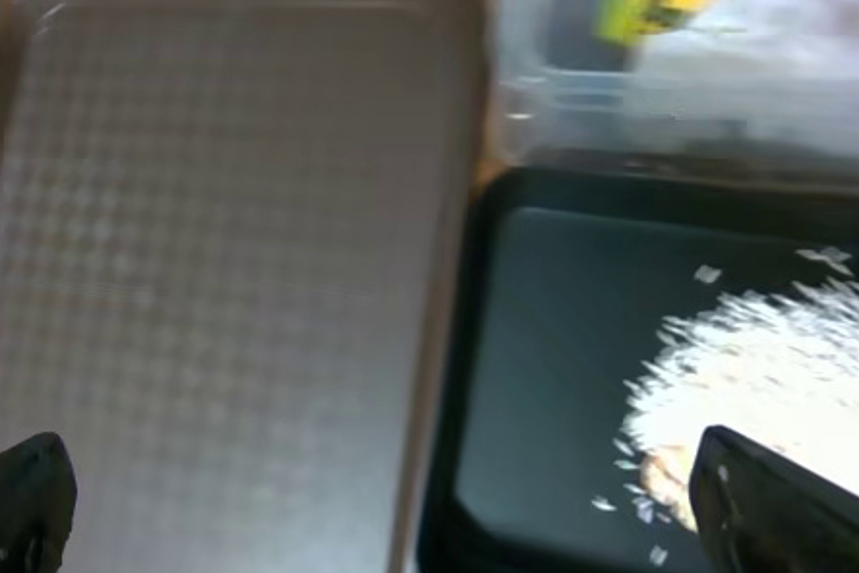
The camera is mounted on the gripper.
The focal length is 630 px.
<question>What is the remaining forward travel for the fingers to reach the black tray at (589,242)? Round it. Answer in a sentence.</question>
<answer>Projected onto the approach axis, the distance from the fingertips to the black tray at (589,242) comes to 0.20 m.</answer>
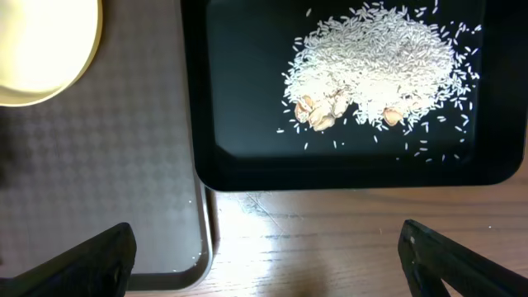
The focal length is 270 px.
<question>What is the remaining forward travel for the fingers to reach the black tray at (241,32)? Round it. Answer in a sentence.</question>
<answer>Projected onto the approach axis, the distance from the fingertips to the black tray at (241,32) comes to 0.20 m.</answer>
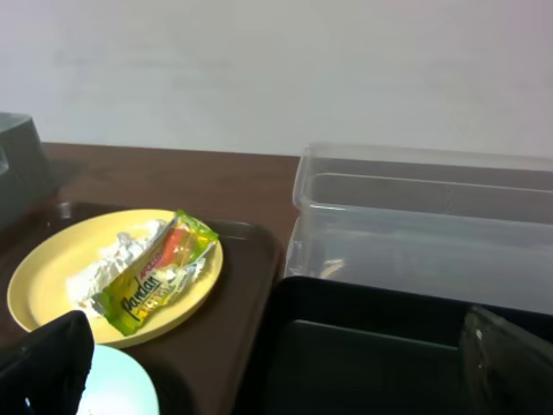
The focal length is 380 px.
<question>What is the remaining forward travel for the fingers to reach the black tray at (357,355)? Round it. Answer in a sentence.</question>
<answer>Projected onto the approach axis, the distance from the fingertips to the black tray at (357,355) comes to 0.14 m.</answer>
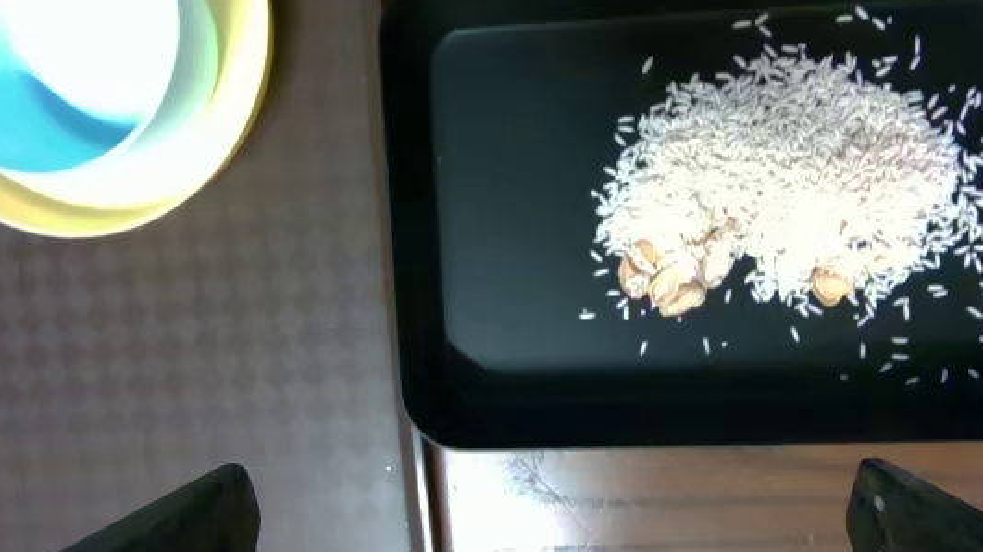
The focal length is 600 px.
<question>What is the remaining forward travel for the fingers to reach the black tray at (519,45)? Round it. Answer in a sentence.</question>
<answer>Projected onto the approach axis, the distance from the fingertips to the black tray at (519,45) comes to 0.21 m.</answer>
